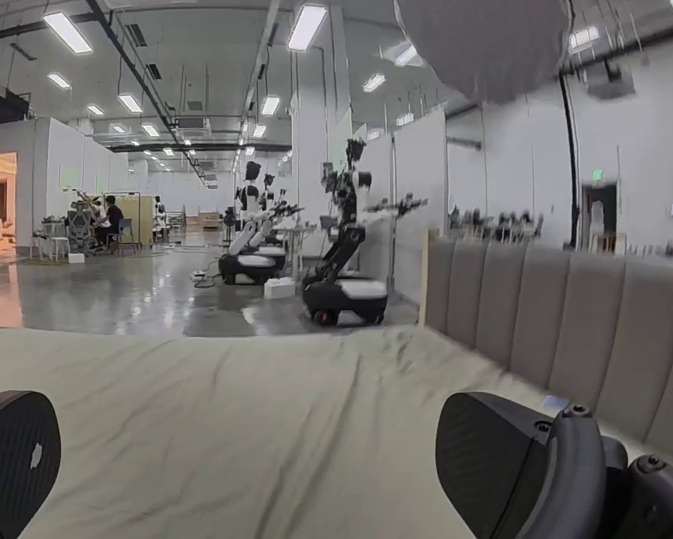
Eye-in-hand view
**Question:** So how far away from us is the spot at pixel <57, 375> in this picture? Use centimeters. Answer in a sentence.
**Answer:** The photo places the spot at pixel <57, 375> at a depth of 64.0 cm.

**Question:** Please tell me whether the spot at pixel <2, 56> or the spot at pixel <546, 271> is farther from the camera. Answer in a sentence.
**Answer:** Of the spot at pixel <2, 56> and the spot at pixel <546, 271>, the one with the larger depth is the spot at pixel <2, 56>.

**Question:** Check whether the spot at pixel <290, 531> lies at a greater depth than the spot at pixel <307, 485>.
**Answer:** No

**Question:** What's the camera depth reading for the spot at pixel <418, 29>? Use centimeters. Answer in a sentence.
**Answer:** Measured from the camera, the spot at pixel <418, 29> is 126.5 cm away.

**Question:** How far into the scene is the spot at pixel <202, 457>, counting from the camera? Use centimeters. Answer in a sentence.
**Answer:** Relative to the camera, the spot at pixel <202, 457> sits at a depth of 51.0 cm.

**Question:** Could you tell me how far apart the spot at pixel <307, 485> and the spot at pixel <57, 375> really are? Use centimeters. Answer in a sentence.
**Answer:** distance from the spot at pixel <307, 485> to the spot at pixel <57, 375> is roughly 67.6 cm

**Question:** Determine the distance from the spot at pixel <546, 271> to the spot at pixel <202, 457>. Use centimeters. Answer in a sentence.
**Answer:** Between the spot at pixel <546, 271> and the spot at pixel <202, 457>, the distance is 88.5 cm.

